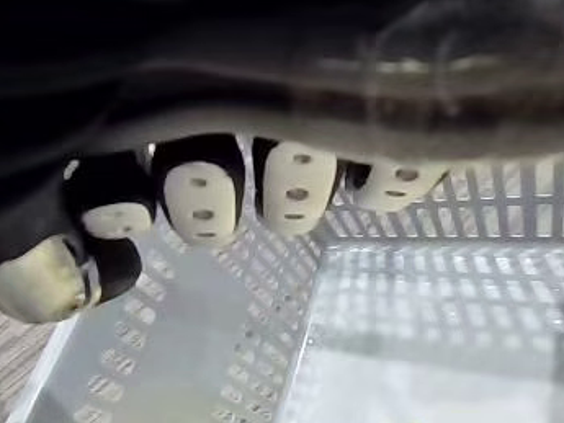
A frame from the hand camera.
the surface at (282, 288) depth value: 344 mm
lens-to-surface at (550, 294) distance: 323 mm
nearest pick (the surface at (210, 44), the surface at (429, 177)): the surface at (210, 44)
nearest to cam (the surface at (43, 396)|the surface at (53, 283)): the surface at (53, 283)
